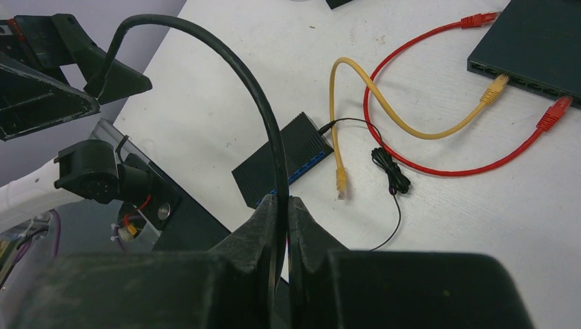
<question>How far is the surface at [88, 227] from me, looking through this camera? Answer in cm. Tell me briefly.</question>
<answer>Depth: 62.6 centimetres.</answer>
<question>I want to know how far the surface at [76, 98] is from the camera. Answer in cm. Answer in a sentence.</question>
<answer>It's roughly 24.9 centimetres from the lens.</answer>
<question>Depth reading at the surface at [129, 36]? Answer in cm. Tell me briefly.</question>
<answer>69.1 centimetres from the camera.</answer>
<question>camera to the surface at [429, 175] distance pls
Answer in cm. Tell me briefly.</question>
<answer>33.7 centimetres from the camera.</answer>
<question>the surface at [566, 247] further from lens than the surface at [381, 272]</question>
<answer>yes</answer>
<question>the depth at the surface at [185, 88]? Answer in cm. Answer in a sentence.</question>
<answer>I'd say 60.3 centimetres.</answer>
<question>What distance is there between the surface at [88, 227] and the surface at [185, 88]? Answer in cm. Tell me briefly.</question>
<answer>roughly 36.2 centimetres</answer>
